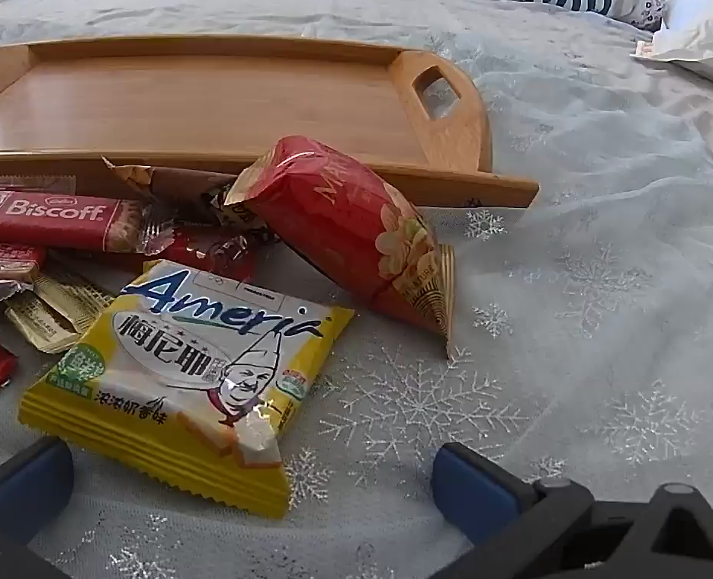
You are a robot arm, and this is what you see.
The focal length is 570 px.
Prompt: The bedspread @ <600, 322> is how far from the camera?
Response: Approx. 8.2 in.

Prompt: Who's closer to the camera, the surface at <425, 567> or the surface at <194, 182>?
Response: The surface at <425, 567>.

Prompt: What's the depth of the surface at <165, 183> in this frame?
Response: Approx. 7.7 in.

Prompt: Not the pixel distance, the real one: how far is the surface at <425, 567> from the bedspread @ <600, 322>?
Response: Approx. 5.0 in.

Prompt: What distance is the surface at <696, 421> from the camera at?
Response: Approx. 6.7 in.

